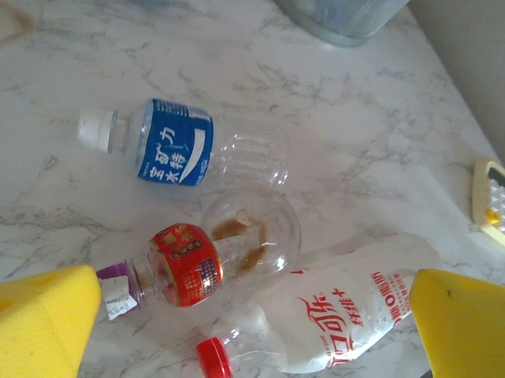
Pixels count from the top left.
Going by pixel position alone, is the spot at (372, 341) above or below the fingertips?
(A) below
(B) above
A
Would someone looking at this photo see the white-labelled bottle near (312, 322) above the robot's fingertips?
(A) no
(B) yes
A
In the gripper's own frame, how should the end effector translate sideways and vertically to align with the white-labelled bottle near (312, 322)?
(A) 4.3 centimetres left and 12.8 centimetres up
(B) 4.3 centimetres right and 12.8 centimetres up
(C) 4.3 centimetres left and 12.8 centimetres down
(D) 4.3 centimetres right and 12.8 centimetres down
D
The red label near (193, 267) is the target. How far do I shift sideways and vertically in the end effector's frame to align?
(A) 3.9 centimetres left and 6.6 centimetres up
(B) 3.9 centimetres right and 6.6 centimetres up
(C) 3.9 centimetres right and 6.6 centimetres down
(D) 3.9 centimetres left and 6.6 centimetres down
D
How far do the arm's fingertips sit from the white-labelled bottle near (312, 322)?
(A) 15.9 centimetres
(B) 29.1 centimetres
A
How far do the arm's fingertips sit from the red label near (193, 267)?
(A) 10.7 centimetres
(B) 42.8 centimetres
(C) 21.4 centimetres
A
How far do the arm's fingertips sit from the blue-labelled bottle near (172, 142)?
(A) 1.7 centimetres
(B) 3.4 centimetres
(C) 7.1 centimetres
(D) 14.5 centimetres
D
